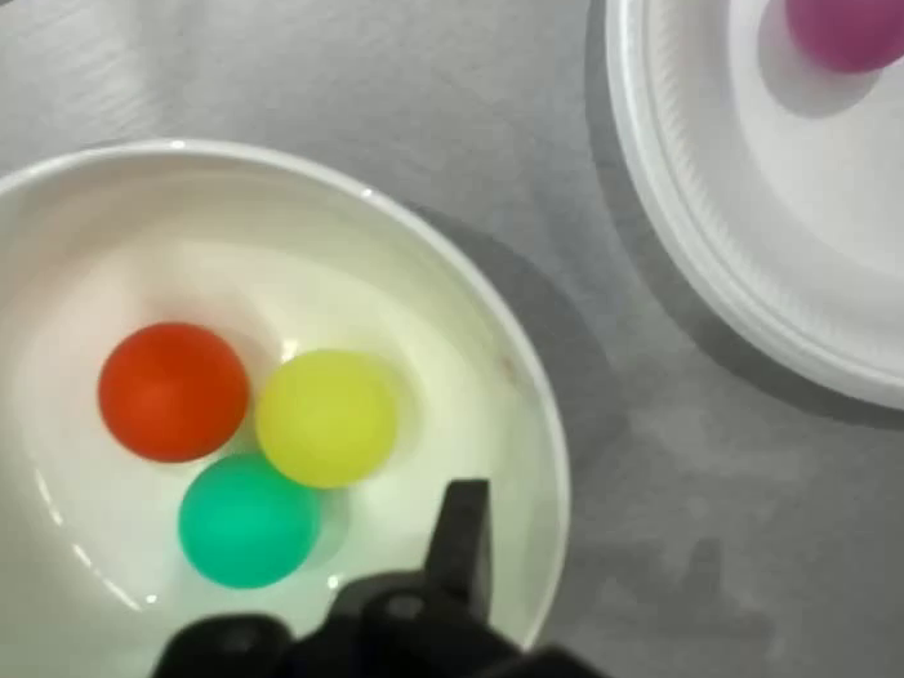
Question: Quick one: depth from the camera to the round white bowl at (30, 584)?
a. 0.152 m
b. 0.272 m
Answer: b

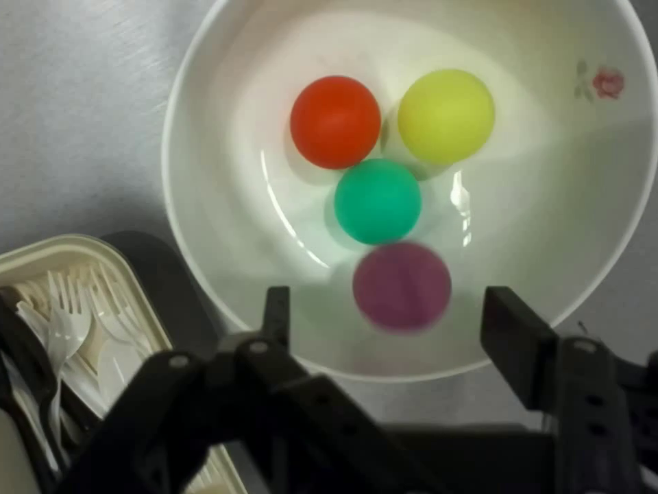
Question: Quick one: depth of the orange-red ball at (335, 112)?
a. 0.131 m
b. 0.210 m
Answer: b

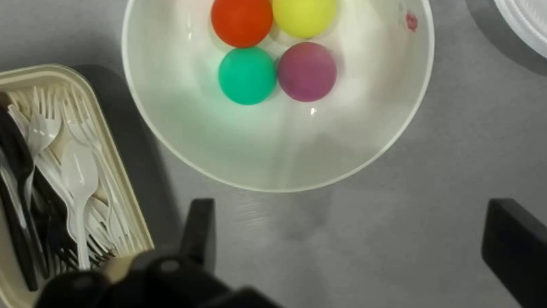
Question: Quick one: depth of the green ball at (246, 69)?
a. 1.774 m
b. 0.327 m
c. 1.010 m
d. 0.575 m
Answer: b

